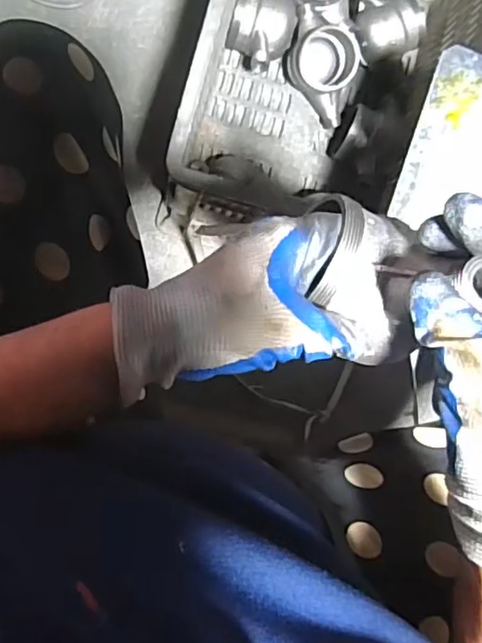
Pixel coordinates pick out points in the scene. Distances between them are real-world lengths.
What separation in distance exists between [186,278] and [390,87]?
686 millimetres

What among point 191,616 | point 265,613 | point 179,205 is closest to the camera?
point 191,616

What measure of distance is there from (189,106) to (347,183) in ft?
1.10

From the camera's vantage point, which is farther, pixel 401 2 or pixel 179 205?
pixel 401 2

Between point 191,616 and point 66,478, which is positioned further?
point 66,478

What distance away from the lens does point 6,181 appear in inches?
14.48

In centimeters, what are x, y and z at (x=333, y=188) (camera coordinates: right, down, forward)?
(13.0, -19.1, 83.8)

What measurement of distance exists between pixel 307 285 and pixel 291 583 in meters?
0.14

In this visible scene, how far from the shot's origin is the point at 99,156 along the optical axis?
0.40 m

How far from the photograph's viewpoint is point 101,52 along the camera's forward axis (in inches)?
31.05

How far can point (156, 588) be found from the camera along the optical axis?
0.685ft

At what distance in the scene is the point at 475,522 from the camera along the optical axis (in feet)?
0.92

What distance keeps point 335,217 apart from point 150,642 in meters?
0.21

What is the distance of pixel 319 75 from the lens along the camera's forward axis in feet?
2.70

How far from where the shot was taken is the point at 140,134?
80.1 centimetres

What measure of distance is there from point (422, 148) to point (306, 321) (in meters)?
0.38

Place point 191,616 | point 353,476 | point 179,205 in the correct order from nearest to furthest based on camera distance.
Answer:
point 191,616
point 353,476
point 179,205

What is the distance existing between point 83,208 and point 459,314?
0.26 meters

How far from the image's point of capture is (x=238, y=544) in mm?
249

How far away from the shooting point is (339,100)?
2.786ft

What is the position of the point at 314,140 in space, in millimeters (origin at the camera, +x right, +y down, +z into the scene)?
(104, -261, 843)

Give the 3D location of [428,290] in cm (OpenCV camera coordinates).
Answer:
(8.2, -1.4, 26.4)

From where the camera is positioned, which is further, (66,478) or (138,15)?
(138,15)
